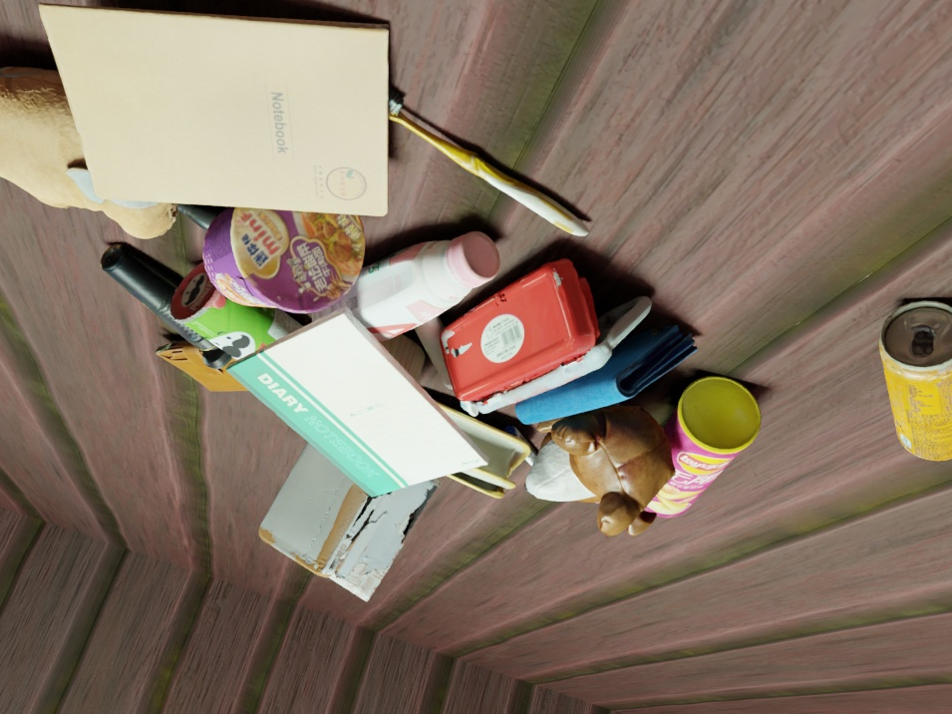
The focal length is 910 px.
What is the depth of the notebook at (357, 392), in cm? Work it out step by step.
Edge pixels: (229, 368), (485, 463)
Real size ≈ 25.1 cm
Size in the image = sqrt((485 - 229)^2 + (463 - 368)^2) = 273 px
Depth = focal length * real size / size in the image = 910 * 25.1 / 273 = 83.7 cm
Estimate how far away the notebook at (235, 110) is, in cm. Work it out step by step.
Edge pixels: (63, 90), (388, 113)
Real size ≈ 21.3 cm
Size in the image = sqrt((388 - 63)^2 + (113 - 90)^2) = 326 px
Depth = focal length * real size / size in the image = 910 * 21.3 / 326 = 59.5 cm
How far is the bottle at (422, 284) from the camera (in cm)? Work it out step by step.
Edge pixels: (353, 314), (496, 246)
Real size ≈ 13.2 cm
Size in the image = sqrt((496 - 353)^2 + (314 - 246)^2) = 158 px
Depth = focal length * real size / size in the image = 910 * 13.2 / 158 = 76.0 cm
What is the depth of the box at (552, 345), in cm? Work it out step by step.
Edge pixels: (461, 404), (647, 297)
Real size ≈ 18.3 cm
Size in the image = sqrt((647 - 461)^2 + (404 - 297)^2) = 215 px
Depth = focal length * real size / size in the image = 910 * 18.3 / 215 = 77.5 cm
